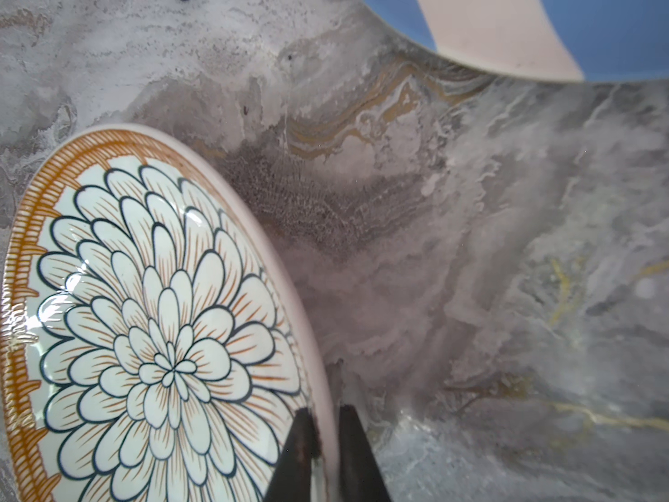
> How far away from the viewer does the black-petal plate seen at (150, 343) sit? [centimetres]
15.9 centimetres
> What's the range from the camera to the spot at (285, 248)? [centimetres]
12.9 centimetres
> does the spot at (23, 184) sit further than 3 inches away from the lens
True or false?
true
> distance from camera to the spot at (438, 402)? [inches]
4.3 inches
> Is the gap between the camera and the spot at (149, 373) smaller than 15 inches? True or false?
true
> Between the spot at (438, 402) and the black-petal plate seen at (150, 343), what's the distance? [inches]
5.7 inches
